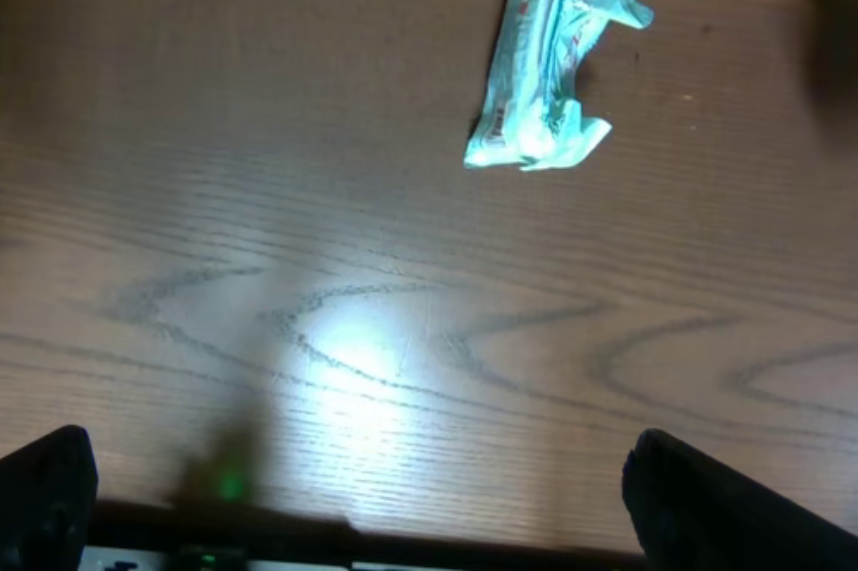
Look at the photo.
Is the mint-green wrapper at (x=545, y=62) still farther away than 400 mm along the line the tool tip is pointing? (yes/no)
no

What two moves in the plane at right angles to the fingers would put the TCP in line with the mint-green wrapper at (x=545, y=62)?
88 mm right / 42 mm up

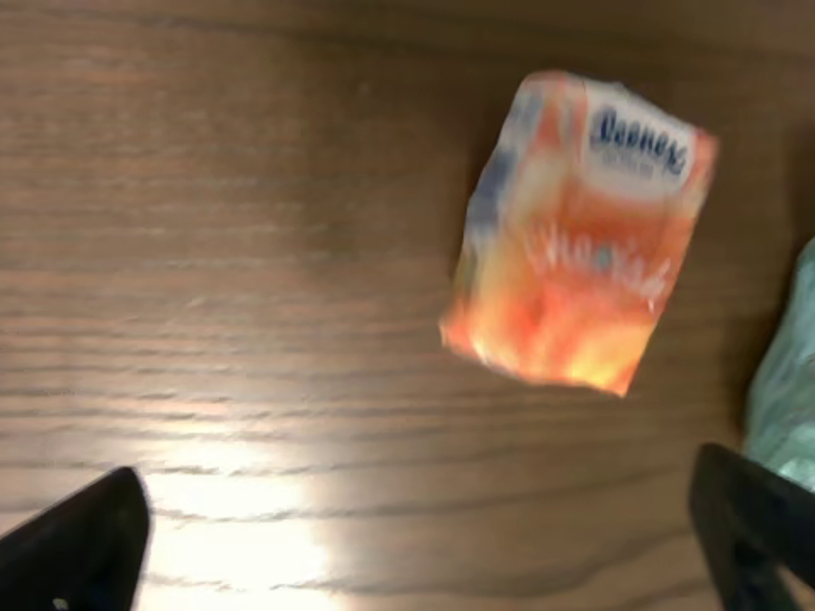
Is the small orange packet at (x=579, y=231) still farther away than 43 mm along the line the tool tip is pointing? (yes/no)
yes

What two moves in the plane at right angles to the fingers would put the TCP in line with the small orange packet at (x=579, y=231)?
43 mm right / 30 mm up

